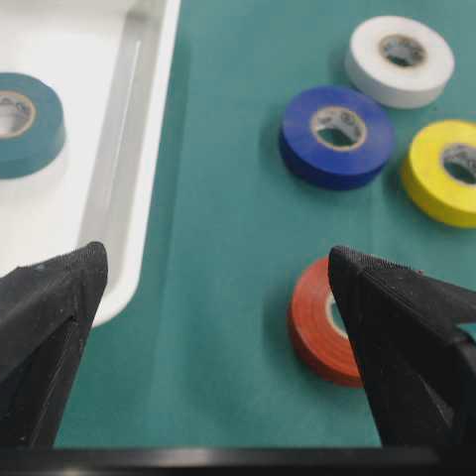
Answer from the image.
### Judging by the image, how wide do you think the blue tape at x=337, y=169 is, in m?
I'd put it at 0.072 m.

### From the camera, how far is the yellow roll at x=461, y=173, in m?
Somewhere near 0.423 m.

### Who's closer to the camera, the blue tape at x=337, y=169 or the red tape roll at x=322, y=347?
The closer one is the red tape roll.

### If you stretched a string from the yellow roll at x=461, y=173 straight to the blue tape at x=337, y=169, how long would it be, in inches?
3.7 in

